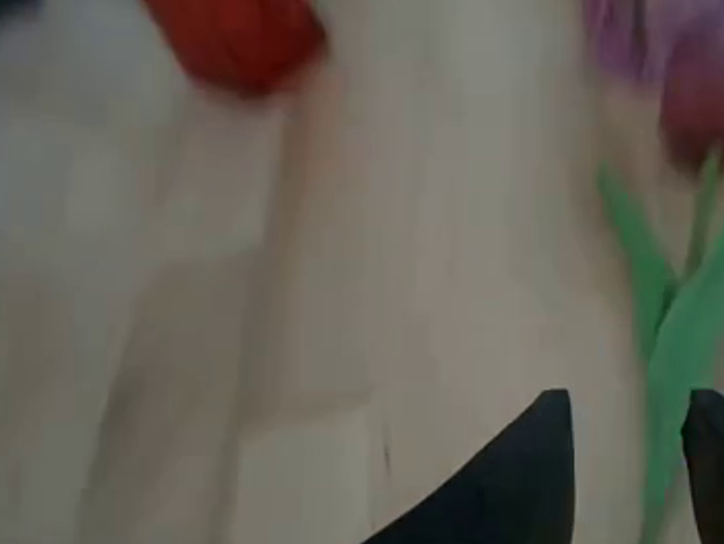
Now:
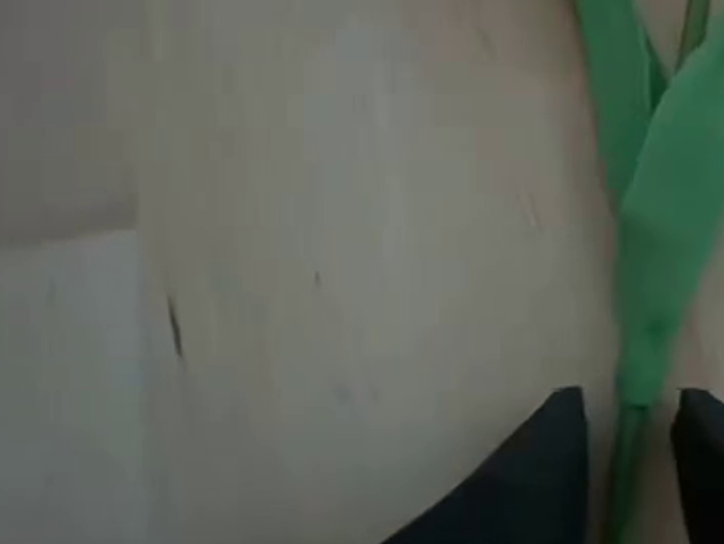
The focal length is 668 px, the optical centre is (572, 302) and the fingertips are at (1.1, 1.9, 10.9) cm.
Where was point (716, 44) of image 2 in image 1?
[706, 267]
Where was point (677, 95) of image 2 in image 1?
[681, 299]
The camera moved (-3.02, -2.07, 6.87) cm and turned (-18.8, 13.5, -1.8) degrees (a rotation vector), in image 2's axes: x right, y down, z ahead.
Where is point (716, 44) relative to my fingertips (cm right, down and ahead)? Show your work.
Match in image 1: (706, 267)
Lens distortion: small
Corrected for the turn = (706, 267) rotated by (18.8, -13.5, 1.8) degrees = (554, 39)
Parallax in x = 554 − 716 = -162 px
Pixels from centre = 554 − 572 = -18 px
Depth = (focal length × move right − pixels from centre × move ahead) / parallax = (668 × (-3.02) − (-18) × 6.87) / (-162) = (-2017.36 − (-123.66)) / (-162) = -1893.7 / (-162) = 11.7 cm
Right of the camera = (x − centre x) × depth / focal length = (716 − 572) × 11.7 / 668 = 2.5 cm
Down from the camera = (y − centre y) × depth / focal length = (44 − 302) × 11.7 / 668 = -4.5 cm
From the fingertips = (right, down, depth) − fingertips = (2.5, -4.5, 11.7) − (1.1, 1.9, 10.9) = (1.4, -6.4, 0.8) cm
Between the fingers? no
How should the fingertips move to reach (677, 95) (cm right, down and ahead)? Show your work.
Match in image 1: (681, 299)
Lens distortion: small
Corrected for the turn = (681, 299) rotated by (18.8, -13.5, 1.8) degrees = (526, 73)
Parallax in x = 526 − 677 = -151 px
Pixels from centre = 526 − 572 = -46 px
Depth = (focal length × move right − pixels from centre × move ahead) / parallax = (668 × (-3.02) − (-46) × 6.87) / (-151) = (-2017.36 − (-316.02)) / (-151) = -1701.34 / (-151) = 11.3 cm
Right of the camera = (x − centre x) × depth / focal length = (677 − 572) × 11.3 / 668 = 1.8 cm
Down from the camera = (y − centre y) × depth / focal length = (95 − 302) × 11.3 / 668 = -3.5 cm
From the fingertips = (right, down, depth) − fingertips = (1.8, -3.5, 11.3) − (1.1, 1.9, 10.9) = (0.7, -5.4, 0.4) cm
Between the fingers? no
